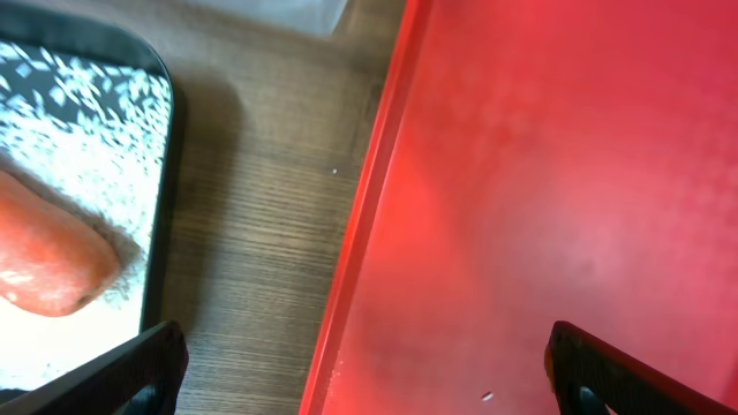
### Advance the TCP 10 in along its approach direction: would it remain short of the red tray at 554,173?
no

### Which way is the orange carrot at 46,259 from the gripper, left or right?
left

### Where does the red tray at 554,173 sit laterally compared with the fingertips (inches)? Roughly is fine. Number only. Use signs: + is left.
-4

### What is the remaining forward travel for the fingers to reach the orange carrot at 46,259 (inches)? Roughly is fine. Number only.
2

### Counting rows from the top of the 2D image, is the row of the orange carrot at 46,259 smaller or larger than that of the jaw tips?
smaller

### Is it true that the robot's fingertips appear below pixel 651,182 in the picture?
yes

